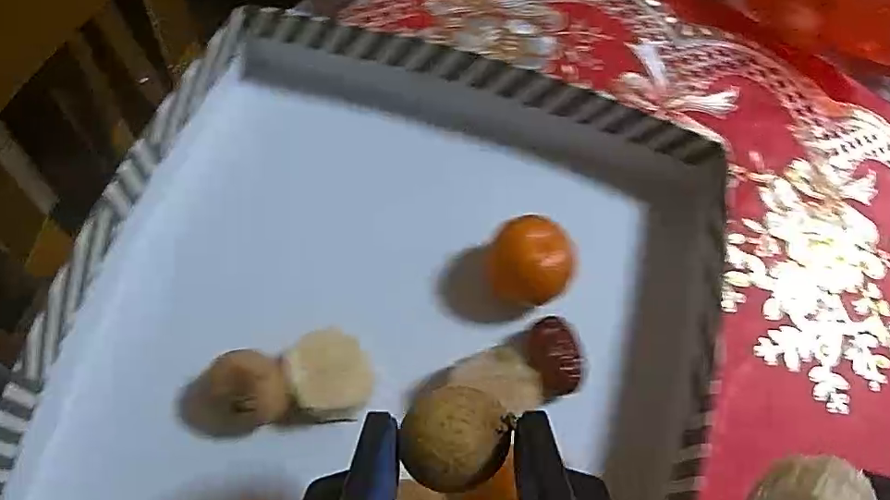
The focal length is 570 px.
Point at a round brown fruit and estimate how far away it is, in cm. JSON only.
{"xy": [456, 439], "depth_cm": 11.3}
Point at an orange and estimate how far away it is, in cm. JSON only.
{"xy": [530, 259], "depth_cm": 19.4}
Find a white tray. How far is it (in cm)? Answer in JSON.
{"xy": [315, 215], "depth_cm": 22.1}
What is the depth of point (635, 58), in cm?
28.5
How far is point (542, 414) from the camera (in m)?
0.117
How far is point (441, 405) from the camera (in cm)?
11.8
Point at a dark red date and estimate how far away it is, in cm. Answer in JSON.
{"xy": [555, 356], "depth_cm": 19.3}
